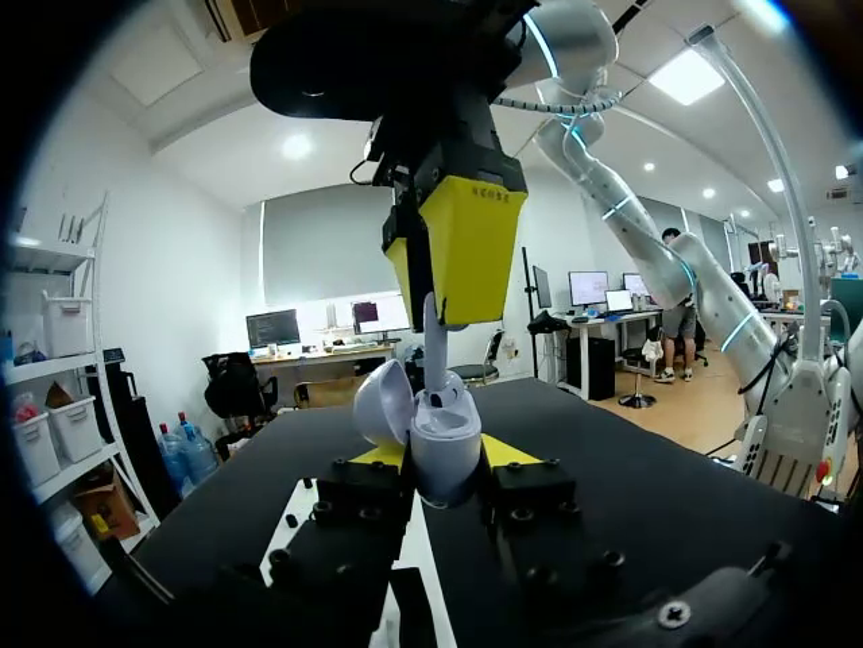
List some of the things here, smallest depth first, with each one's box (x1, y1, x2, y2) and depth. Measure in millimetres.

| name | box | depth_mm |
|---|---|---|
| black office chair | [202, 352, 278, 425] | 1556 |
| black office chair | [449, 329, 504, 386] | 1715 |
| black office chair | [619, 327, 661, 409] | 1890 |
| black computer tower | [566, 338, 615, 400] | 2157 |
| white desk | [568, 309, 662, 400] | 2188 |
| white desk | [252, 344, 395, 369] | 2193 |
| computer monitor | [533, 266, 552, 309] | 2286 |
| computer monitor | [247, 309, 301, 348] | 2363 |
| computer monitor | [605, 289, 634, 313] | 2489 |
| computer monitor | [569, 271, 608, 306] | 2588 |
| computer monitor | [352, 294, 410, 335] | 2647 |
| computer monitor | [623, 273, 649, 296] | 2951 |

